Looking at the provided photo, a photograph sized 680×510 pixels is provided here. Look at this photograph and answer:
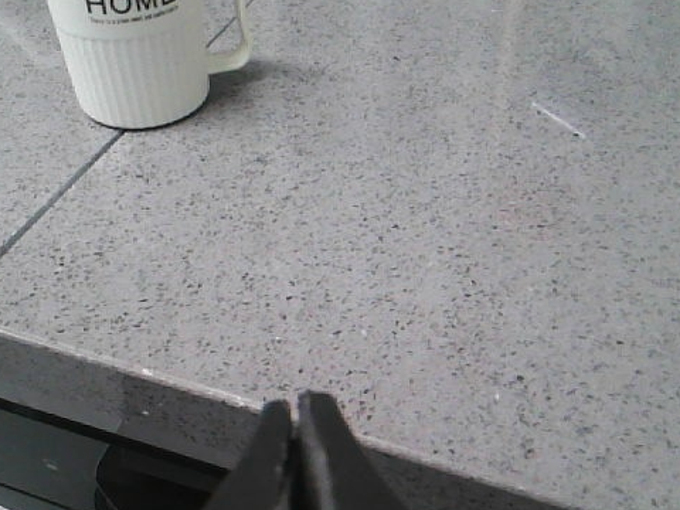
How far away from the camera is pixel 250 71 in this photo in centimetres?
43.8

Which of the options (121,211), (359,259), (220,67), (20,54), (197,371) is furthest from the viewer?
(20,54)

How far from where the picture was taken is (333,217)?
1.094 ft

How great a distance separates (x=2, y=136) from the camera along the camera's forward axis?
1.257ft

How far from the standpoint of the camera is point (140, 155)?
14.57 inches

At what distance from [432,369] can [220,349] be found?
0.083m

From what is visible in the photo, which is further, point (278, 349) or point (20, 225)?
point (20, 225)

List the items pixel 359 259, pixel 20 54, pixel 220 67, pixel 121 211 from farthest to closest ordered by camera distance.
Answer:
pixel 20 54 → pixel 220 67 → pixel 121 211 → pixel 359 259

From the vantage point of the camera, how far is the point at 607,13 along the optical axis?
49.0cm

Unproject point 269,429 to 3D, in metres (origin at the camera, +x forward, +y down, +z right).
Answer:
(0.100, 0.025, -0.010)

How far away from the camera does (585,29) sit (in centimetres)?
47.4

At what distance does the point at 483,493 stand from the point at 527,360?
0.057 metres

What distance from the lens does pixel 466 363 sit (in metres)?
0.270

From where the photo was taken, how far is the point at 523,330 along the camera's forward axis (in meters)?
0.283

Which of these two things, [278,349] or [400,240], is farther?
[400,240]

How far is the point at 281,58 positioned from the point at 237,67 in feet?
0.140

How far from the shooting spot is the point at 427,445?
24.4 cm

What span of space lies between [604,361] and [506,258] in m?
0.062

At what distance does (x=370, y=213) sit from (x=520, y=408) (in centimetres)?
12.0

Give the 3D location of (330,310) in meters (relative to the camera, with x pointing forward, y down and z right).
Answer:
(0.289, 0.023, -0.004)

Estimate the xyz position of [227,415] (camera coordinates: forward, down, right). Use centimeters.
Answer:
(26.2, 6.1, -4.3)

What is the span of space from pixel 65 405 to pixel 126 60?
6.90 inches
